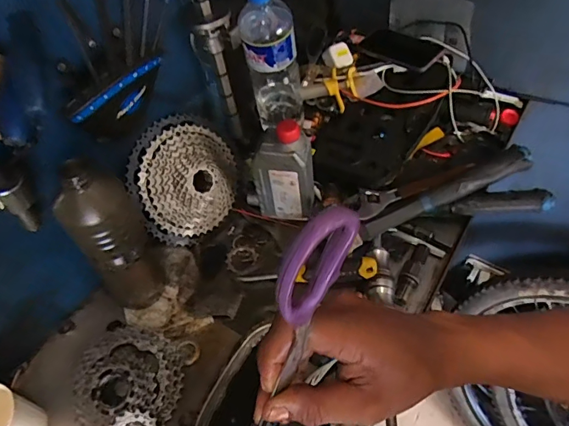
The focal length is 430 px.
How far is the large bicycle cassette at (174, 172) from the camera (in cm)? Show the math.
Opposite edges: (181, 114), (181, 246)
True span ≈ 19.5 cm
Apparent span = 246 - 114 = 132 px
Distance = focal length × true span / apparent span = 430 × 19.5 / 132 = 63.5 cm
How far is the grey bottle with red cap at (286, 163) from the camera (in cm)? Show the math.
Opposite edges: (281, 120), (288, 219)
True span ≈ 14.7 cm
Apparent span = √((288 - 281)² + (219 - 120)²) = 99 px
Distance = focal length × true span / apparent span = 430 × 14.7 / 99 = 63.8 cm
